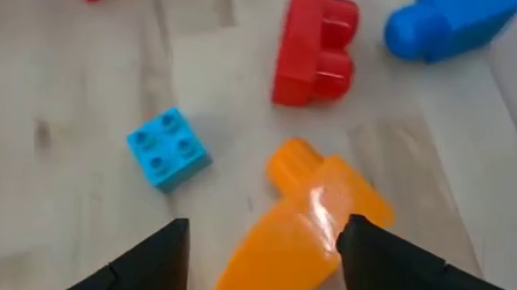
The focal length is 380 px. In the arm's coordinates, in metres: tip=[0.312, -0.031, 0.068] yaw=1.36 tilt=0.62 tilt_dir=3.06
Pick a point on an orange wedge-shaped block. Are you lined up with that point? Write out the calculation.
Orange wedge-shaped block: pixel (302, 238)
Spot straight below the gripper: (265, 244)
Gap right in the picture: about 0.016 m
Gap up in the picture: about 0.002 m
Picture right, in the arm's axes = (cos(yaw), sin(yaw)) = (cos(1.36), sin(1.36)) = (0.209, 0.978)
Picture up, in the arm's axes = (-sin(yaw), cos(yaw)) = (-0.978, 0.209)
Move = gap right * picture right + gap up * picture up = 0.016 * (0.209, 0.978) + 0.002 * (-0.978, 0.209) = (0.001, 0.016) m
Target = tip + move = (0.312, -0.031) + (0.001, 0.016) = (0.313, -0.015) m
Distance to move = sqrt(0.001^2 + 0.016^2) = 0.016 m
Lined up (within 0.02 m)? 0.016 < 0.02, so yes
